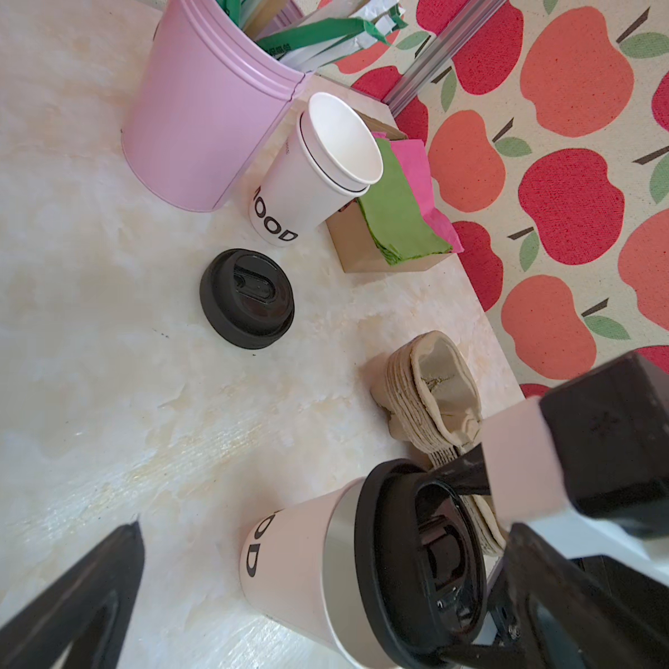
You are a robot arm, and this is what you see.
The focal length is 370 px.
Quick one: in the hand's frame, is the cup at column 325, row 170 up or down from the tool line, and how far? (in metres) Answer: 0.056 metres up
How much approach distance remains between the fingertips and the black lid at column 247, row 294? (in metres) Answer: 0.243 metres
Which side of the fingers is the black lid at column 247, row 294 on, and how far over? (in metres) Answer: 0.062 metres to the left
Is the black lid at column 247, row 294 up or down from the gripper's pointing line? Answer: down
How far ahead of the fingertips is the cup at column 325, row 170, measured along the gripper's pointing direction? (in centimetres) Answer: 27.5 centimetres
